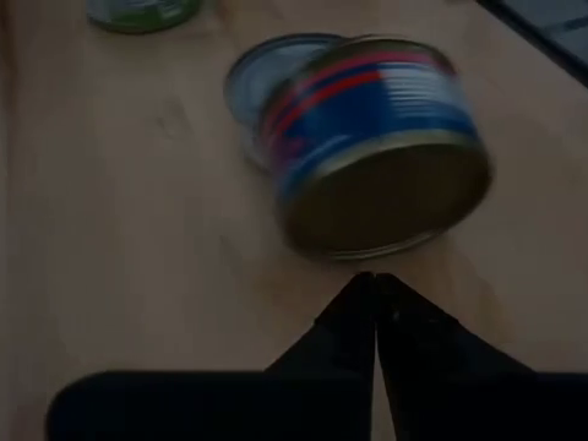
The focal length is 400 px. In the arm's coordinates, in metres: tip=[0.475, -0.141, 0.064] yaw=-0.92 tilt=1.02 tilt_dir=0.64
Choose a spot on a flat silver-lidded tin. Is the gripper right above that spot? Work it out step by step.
Flat silver-lidded tin: at (249, 71)
Going straight down, the gripper lands at: (368, 362)
Offset right in the picture ≈ -0.057 m
Offset up in the picture ≈ 0.131 m
Picture right, in the arm's axes = (cos(yaw), sin(yaw)) = (cos(-0.92), sin(-0.92)) = (0.606, -0.796)
Picture up, in the arm's axes = (-sin(yaw), cos(yaw)) = (0.796, 0.606)
Move = offset right × picture right + offset up × picture up = -0.057 × (0.606, -0.796) + 0.131 × (0.796, 0.606) = (0.070, 0.125) m
Goal = tip + move = (0.475, -0.141) + (0.070, 0.125) = (0.545, -0.016) m
Distance to move = √(0.070² + 0.125²) = 0.143 m
Lined up (within 0.02 m)? 0.143 ≥ 0.02, so no
